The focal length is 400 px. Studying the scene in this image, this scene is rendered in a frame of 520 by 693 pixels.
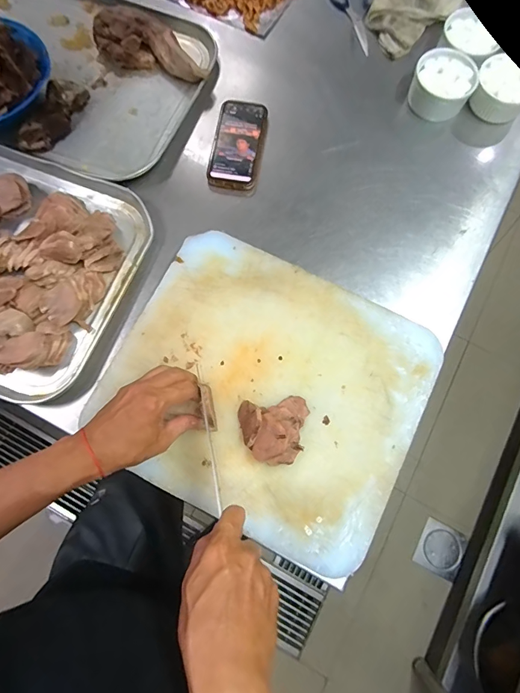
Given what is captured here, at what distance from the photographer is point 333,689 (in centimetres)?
125.5

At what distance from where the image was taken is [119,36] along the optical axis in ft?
2.273

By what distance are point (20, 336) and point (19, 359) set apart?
0.040 metres

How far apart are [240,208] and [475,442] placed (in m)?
1.232

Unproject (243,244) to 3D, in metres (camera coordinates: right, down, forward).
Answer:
(-0.024, -0.147, 0.577)

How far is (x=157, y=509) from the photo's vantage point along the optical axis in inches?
26.25

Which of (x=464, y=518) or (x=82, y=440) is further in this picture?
(x=464, y=518)

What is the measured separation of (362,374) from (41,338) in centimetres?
44.7

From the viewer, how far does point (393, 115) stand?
72.7cm

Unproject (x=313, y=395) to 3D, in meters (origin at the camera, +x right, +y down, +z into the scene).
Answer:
(0.071, 0.065, 0.526)

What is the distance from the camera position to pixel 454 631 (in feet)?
3.830

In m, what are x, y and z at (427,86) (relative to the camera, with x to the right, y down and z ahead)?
(0.281, -0.439, 0.672)

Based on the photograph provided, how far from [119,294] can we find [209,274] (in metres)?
0.148

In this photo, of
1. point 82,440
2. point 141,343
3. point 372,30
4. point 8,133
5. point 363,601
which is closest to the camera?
point 82,440

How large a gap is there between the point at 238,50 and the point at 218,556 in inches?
32.68

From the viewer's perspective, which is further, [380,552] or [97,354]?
[380,552]

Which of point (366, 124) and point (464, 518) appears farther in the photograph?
point (464, 518)

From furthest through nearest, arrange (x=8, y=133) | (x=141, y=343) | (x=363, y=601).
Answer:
(x=363, y=601)
(x=8, y=133)
(x=141, y=343)

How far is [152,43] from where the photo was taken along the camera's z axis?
2.276 feet

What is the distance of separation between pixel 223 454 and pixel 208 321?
17.8 cm

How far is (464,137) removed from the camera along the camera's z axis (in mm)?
703

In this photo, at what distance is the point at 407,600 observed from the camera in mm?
1291

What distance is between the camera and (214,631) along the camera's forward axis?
0.302 m
